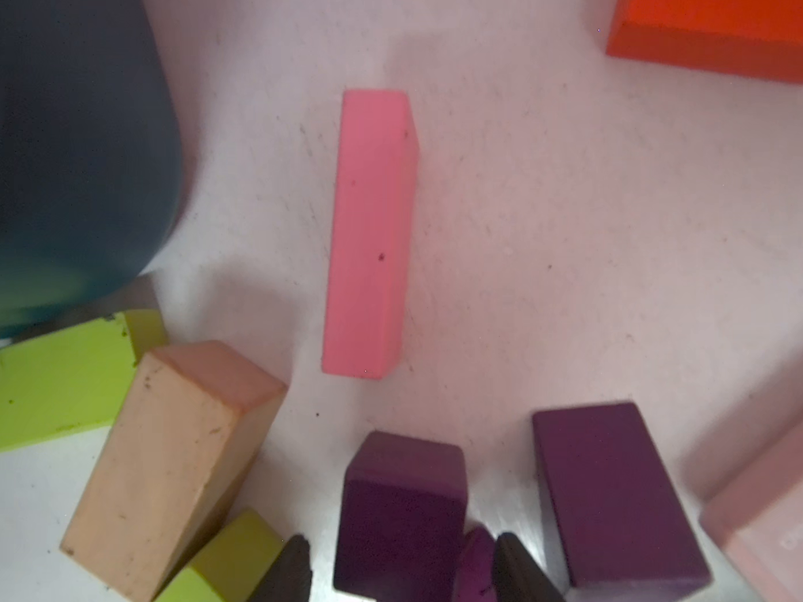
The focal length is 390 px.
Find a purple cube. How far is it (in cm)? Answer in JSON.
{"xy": [628, 563], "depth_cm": 8.7}
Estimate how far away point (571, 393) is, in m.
0.11
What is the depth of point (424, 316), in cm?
11.7
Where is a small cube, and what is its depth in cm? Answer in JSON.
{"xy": [202, 402], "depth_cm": 9.7}
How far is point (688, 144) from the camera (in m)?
0.10
